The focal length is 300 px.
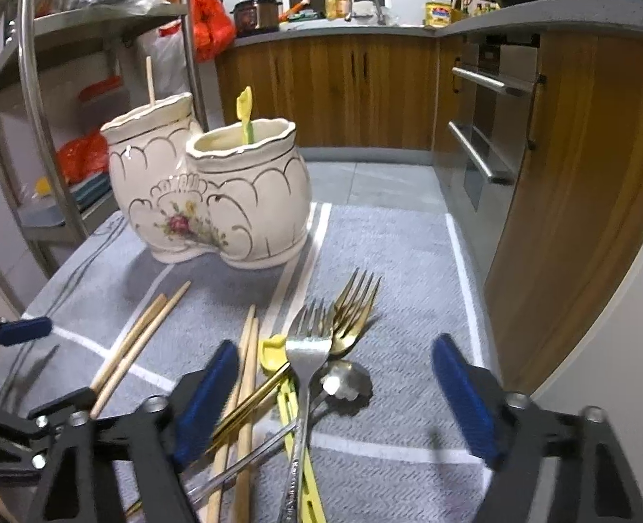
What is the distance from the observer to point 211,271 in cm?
23.3

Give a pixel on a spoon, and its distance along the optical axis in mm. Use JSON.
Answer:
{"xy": [345, 381], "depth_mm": 141}

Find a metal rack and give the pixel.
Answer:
[30, 64]

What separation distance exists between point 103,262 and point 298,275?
8.61 inches

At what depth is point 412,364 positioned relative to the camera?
155mm

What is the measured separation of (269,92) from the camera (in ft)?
4.75

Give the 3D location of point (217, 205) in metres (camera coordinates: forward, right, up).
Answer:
(0.184, -0.068, 0.036)

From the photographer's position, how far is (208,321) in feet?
0.63

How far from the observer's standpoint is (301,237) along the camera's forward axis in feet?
0.78

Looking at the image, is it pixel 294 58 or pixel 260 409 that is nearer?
pixel 260 409

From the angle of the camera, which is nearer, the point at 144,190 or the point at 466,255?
the point at 144,190

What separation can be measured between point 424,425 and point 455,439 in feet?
0.06

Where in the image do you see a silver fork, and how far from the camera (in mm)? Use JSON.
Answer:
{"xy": [306, 357], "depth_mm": 145}

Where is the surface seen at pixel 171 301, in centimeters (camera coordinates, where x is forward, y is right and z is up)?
(20.6, -11.5, -3.0)

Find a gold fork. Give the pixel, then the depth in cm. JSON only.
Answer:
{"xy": [354, 308], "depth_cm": 18.7}

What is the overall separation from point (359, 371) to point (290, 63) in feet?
5.32

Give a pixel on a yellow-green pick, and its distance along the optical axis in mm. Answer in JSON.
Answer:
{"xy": [306, 468], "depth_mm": 111}

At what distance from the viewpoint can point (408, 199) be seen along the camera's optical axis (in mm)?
1303

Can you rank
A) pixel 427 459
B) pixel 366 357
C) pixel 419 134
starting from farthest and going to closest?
pixel 419 134 → pixel 366 357 → pixel 427 459

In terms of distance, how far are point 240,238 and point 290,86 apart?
153.2cm

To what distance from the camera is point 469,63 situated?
2.418 ft

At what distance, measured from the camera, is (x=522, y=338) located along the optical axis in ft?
1.51
